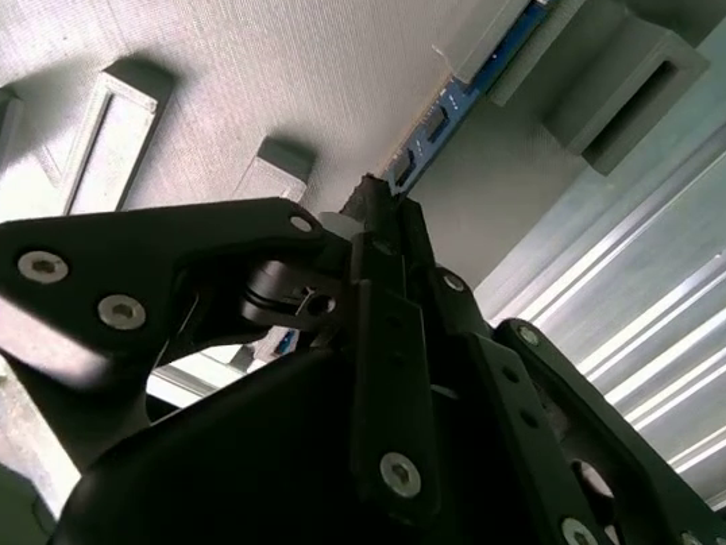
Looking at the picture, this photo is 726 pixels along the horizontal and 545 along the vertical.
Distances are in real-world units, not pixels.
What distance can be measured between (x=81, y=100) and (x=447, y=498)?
150 millimetres

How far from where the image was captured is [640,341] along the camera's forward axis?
217 millimetres

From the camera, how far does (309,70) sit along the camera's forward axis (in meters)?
0.15

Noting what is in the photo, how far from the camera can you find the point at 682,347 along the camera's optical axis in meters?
0.22

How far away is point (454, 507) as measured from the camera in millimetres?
73

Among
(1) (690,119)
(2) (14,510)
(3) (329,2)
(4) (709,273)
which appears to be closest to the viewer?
(3) (329,2)

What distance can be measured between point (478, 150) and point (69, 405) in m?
0.13

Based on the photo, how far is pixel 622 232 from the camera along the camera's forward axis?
0.617 feet

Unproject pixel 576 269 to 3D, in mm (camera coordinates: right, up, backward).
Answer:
(77, 1, -196)

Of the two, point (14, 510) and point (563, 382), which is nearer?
point (563, 382)

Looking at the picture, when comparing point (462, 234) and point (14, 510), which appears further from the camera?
point (14, 510)

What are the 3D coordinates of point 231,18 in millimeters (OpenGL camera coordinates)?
(-36, 70, -141)

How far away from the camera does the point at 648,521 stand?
8.6 centimetres

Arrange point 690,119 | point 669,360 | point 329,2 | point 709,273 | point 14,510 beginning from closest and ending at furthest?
point 329,2, point 690,119, point 709,273, point 669,360, point 14,510

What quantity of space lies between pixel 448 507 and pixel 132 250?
0.198 ft

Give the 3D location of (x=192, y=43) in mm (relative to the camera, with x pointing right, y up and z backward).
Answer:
(-48, 64, -145)

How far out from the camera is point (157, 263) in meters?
0.08

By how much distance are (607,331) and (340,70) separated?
0.475ft

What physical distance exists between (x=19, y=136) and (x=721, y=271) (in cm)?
24.5

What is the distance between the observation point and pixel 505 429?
80 mm

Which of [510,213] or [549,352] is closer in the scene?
[549,352]

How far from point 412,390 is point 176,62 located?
12.0 cm

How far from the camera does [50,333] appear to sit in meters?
0.07
